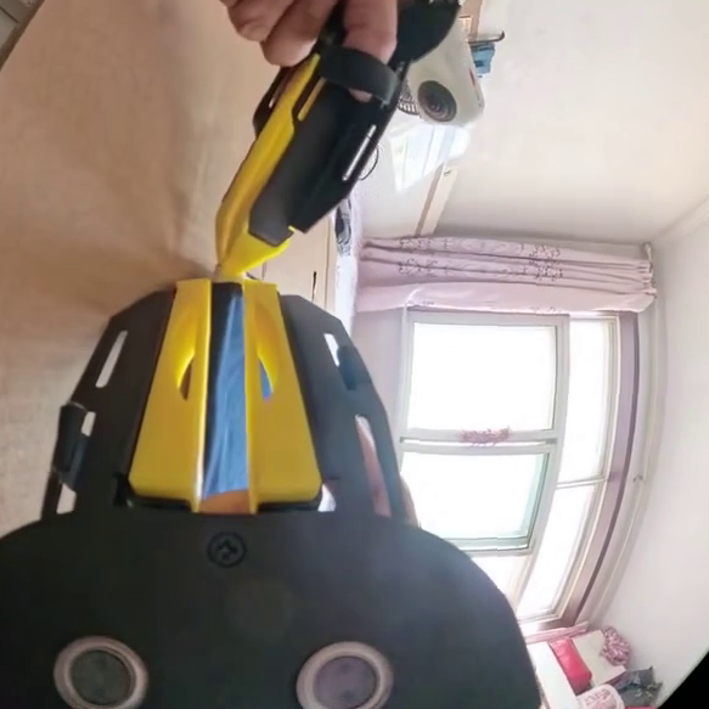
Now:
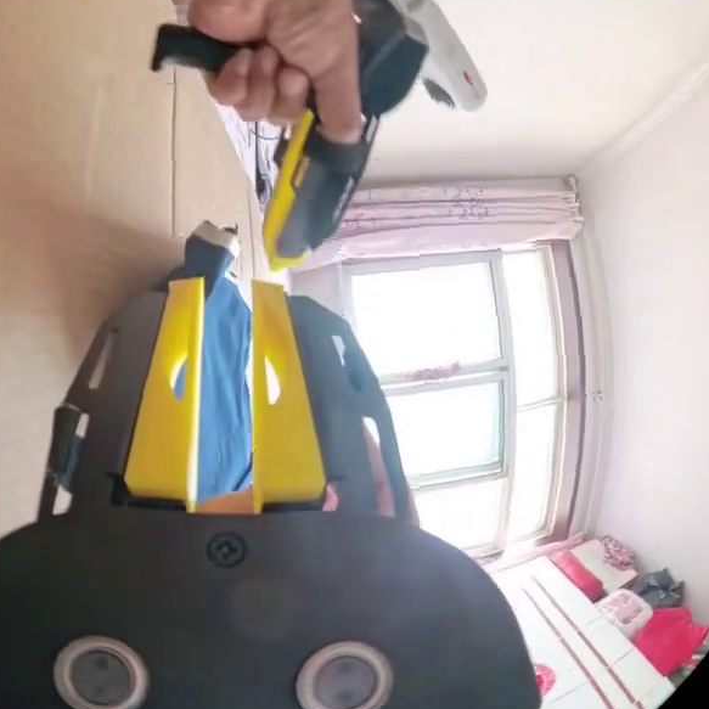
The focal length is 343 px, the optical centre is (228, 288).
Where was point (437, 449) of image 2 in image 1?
[468, 516]
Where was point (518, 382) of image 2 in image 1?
[563, 457]
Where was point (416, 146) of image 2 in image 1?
[498, 196]
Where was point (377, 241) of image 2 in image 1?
[446, 292]
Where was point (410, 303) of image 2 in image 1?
[470, 360]
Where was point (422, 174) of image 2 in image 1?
[501, 227]
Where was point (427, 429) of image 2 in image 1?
[463, 492]
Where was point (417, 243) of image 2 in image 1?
[487, 300]
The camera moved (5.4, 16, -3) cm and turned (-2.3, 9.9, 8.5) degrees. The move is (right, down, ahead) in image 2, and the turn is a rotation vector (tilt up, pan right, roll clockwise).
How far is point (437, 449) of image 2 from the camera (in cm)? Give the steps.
Same point in image 1: (468, 516)
Lens distortion: too large to triangulate
Depth by eye ≈ 440.4 cm
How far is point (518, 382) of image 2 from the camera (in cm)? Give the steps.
Same point in image 1: (563, 457)
Lens distortion: too large to triangulate
Depth by eye ≈ 420.6 cm
